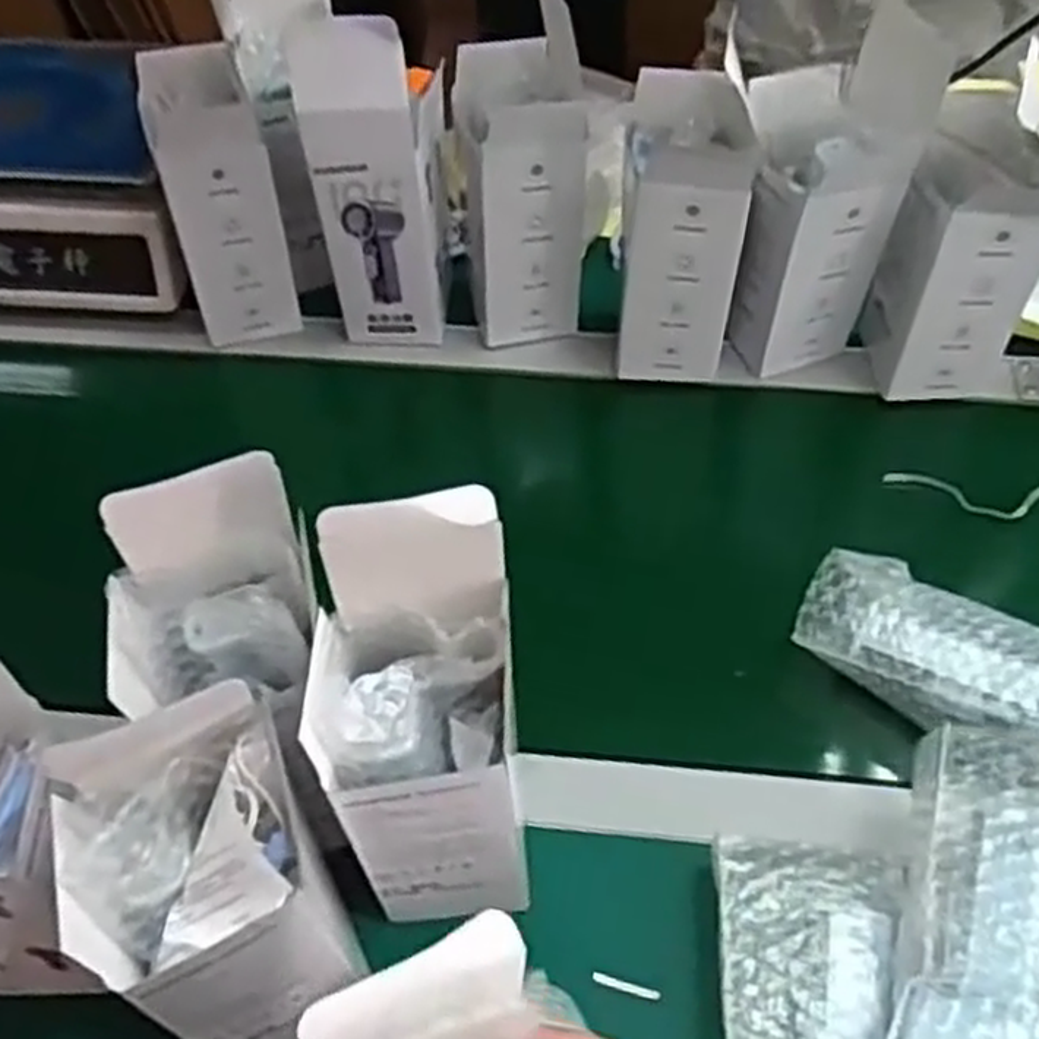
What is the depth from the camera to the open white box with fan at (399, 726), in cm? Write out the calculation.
Edge pixels: (394, 499), (424, 922)
Physical size across the line of sight ~ 18.7 cm
Size in the image = sqrt((424 - 394)**2 + (922 - 499)**2) = 424 px
Focal length ~ 1080 px
Distance = focal length * physical size / size in the image = 1080 * 18.7 / 424 = 47.6 cm
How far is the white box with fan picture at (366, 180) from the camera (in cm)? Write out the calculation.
Edge pixels: (356, 14), (404, 344)
Physical size across the line of sight ~ 22.9 cm
Size in the image = sqrt((404 - 356)**2 + (344 - 14)**2) = 333 px
Distance = focal length * physical size / size in the image = 1080 * 22.9 / 333 = 74.3 cm
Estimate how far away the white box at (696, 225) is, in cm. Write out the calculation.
Edge pixels: (694, 72), (679, 382)
Physical size across the line of sight ~ 21.0 cm
Size in the image = sqrt((694 - 679)**2 + (382 - 72)**2) = 310 px
Distance = focal length * physical size / size in the image = 1080 * 21.0 / 310 = 73.2 cm
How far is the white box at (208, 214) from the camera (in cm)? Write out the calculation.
Edge pixels: (176, 47), (266, 338)
Physical size across the line of sight ~ 21.6 cm
Size in the image = sqrt((266 - 176)**2 + (338 - 47)**2) = 305 px
Distance = focal length * physical size / size in the image = 1080 * 21.6 / 305 = 76.5 cm
